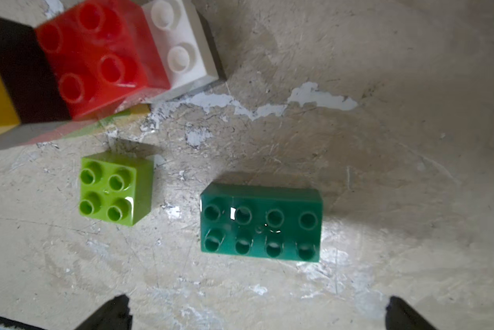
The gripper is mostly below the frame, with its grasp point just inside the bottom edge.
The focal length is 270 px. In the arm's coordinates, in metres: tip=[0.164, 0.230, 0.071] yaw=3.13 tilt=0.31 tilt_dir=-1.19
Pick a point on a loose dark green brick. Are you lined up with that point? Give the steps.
Loose dark green brick: at (260, 223)
Going straight down, the gripper lands at: (263, 252)
Gap right in the picture: about -0.002 m
Gap up in the picture: about 0.013 m
Picture right, in the arm's axes = (cos(yaw), sin(yaw)) = (cos(3.13), sin(3.13)) = (-1.000, 0.012)
Picture up, in the arm's axes = (-sin(yaw), cos(yaw)) = (-0.012, -1.000)
Move = gap right * picture right + gap up * picture up = -0.002 * (-1.000, 0.012) + 0.013 * (-0.012, -1.000) = (0.002, -0.013) m
New position = tip + move = (0.164, 0.230) + (0.002, -0.013) = (0.166, 0.217) m
Length of the move = sqrt(0.002^2 + (-0.013)^2) = 0.013 m
Lined up (within 0.02 m)? 0.013 < 0.02, so yes
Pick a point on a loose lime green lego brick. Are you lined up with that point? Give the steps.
Loose lime green lego brick: at (115, 189)
Going straight down, the gripper lands at: (263, 252)
Gap right in the picture: about -0.078 m
Gap up in the picture: about 0.028 m
Picture right, in the arm's axes = (cos(yaw), sin(yaw)) = (cos(3.13), sin(3.13)) = (-1.000, 0.012)
Picture up, in the arm's axes = (-sin(yaw), cos(yaw)) = (-0.012, -1.000)
Move = gap right * picture right + gap up * picture up = -0.078 * (-1.000, 0.012) + 0.028 * (-0.012, -1.000) = (0.078, -0.029) m
New position = tip + move = (0.164, 0.230) + (0.078, -0.029) = (0.242, 0.201) m
Length of the move = sqrt(0.078^2 + (-0.029)^2) = 0.083 m
Lined up (within 0.02 m)? 0.083 >= 0.02, so no
